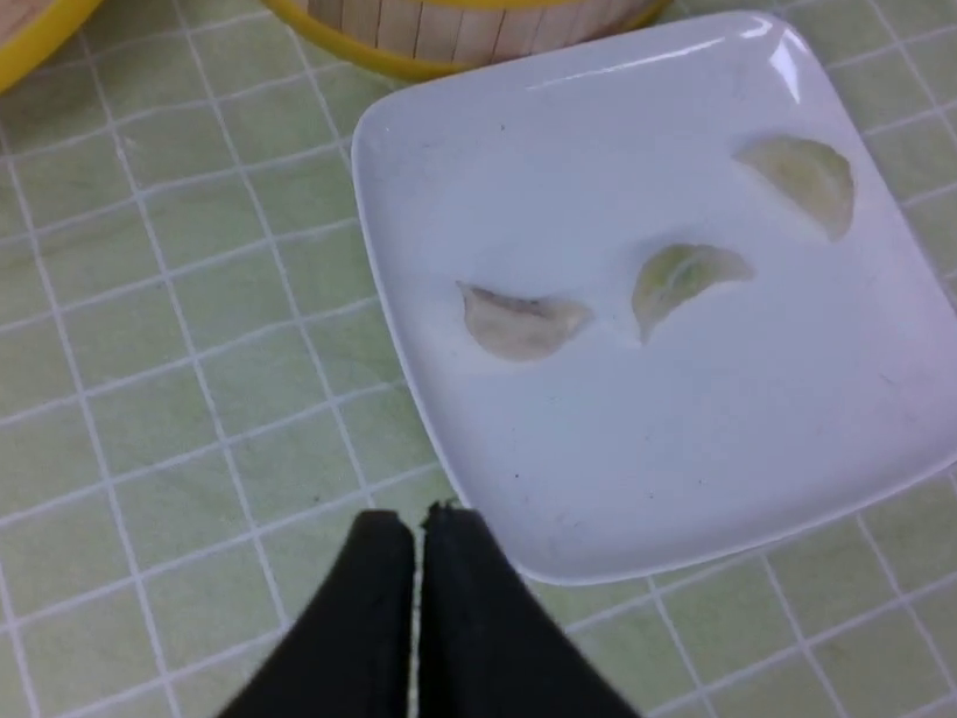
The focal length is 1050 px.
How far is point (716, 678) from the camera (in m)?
0.407
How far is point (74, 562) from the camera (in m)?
0.406
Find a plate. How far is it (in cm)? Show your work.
Pixel: (645, 456)
Edge pixels: (580, 47), (755, 545)
Apparent size = sqrt((755 - 580)^2 + (545 - 47)^2) = 528 px
True size: about 23.4 cm
Distance = focal length * true size / apparent size = 1050 * 23.4 / 528 = 46.5 cm
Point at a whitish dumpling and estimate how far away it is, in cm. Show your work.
Pixel: (795, 162)
Edge pixels: (766, 137), (852, 211)
Apparent size = sqrt((852 - 766)^2 + (211 - 137)^2) = 113 px
True size: about 5.1 cm
Distance = focal length * true size / apparent size = 1050 * 5.1 / 113 = 47.4 cm
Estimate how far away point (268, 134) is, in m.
0.483
